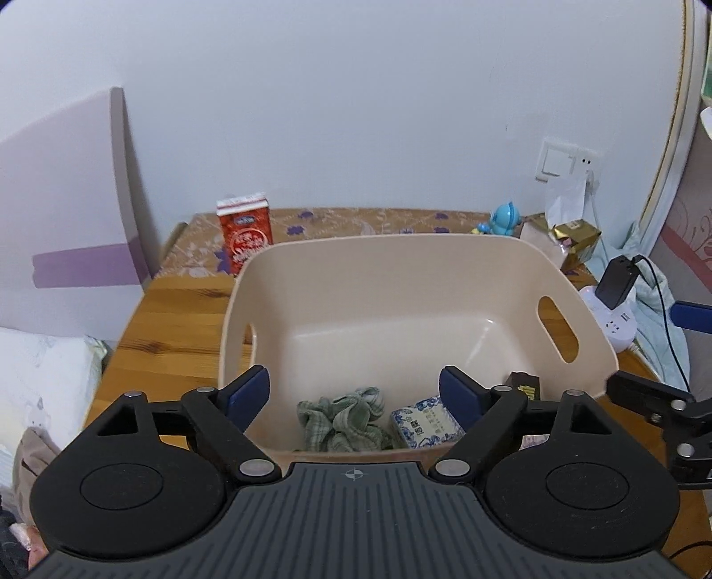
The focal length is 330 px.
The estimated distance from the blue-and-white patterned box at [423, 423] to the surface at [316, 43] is 53.5 centimeters.
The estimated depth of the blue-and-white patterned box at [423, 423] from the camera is 26.9 centimeters.
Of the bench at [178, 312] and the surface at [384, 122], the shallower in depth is the bench at [178, 312].
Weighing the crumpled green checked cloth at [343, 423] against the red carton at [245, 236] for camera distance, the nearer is the crumpled green checked cloth.
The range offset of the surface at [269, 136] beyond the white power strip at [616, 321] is 15.4 centimeters.
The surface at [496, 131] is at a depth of 51.2 centimeters.
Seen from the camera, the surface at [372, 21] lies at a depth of 38.8 centimeters.
